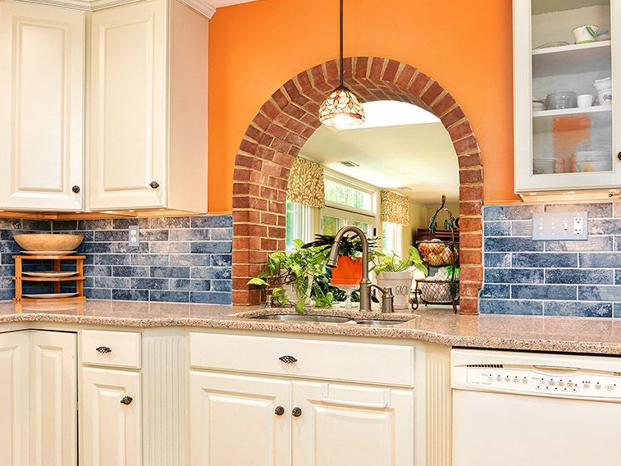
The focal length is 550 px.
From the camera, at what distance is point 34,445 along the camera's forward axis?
2.44 m

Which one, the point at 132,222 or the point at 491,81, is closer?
the point at 491,81

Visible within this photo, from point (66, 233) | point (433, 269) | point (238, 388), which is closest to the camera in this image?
point (238, 388)

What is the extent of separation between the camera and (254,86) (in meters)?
2.86

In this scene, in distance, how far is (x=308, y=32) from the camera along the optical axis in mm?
2730

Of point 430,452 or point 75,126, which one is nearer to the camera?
point 430,452

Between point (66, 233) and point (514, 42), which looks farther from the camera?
point (66, 233)

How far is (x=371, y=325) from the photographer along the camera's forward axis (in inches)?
81.2

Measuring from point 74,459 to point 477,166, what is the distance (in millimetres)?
2120

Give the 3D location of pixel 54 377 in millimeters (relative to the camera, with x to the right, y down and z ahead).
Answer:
(-1092, 621, 2407)

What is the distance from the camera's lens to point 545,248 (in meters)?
2.21

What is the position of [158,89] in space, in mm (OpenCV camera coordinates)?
(-722, -688, 2678)

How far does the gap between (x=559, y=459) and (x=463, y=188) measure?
1.15 meters

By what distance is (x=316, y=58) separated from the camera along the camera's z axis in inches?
107

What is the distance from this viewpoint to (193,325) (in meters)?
2.25

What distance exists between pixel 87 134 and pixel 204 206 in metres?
0.67

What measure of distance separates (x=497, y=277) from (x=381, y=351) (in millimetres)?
702

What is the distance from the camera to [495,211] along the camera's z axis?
2.29m

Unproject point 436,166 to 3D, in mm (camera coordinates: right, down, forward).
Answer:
(1735, -922, 7434)

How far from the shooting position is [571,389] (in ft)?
5.19

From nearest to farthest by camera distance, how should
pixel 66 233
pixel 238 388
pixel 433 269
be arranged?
1. pixel 238 388
2. pixel 433 269
3. pixel 66 233

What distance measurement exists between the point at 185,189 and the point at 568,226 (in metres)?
1.79

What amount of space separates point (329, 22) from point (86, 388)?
2000 millimetres
